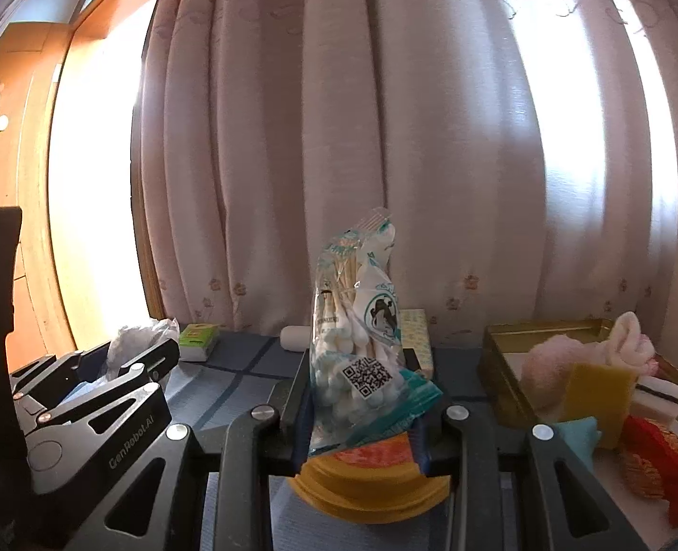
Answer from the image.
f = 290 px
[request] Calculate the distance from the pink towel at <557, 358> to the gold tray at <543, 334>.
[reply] distance from the pink towel at <557, 358> to the gold tray at <543, 334> is roughly 127 mm
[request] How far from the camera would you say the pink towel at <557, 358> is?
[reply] From the lens, the pink towel at <557, 358> is about 175 mm away.
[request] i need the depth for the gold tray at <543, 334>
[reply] Measured from the camera, the gold tray at <543, 334> is 280 mm away.
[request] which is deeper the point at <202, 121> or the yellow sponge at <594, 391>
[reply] In terms of distance to the camera, between the point at <202, 121> and the yellow sponge at <594, 391> the larger belongs to the point at <202, 121>.
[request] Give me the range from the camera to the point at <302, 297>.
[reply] The point at <302, 297> has a depth from the camera of 384 mm.
